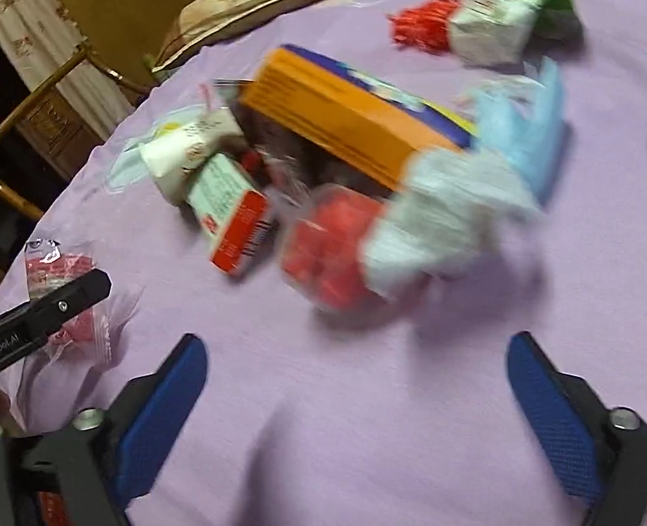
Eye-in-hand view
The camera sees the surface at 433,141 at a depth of 6 in.
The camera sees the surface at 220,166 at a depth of 9 in.
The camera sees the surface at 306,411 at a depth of 6 in.
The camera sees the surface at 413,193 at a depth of 4 in.
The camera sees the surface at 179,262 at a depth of 9 in.
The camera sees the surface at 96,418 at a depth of 3 in.
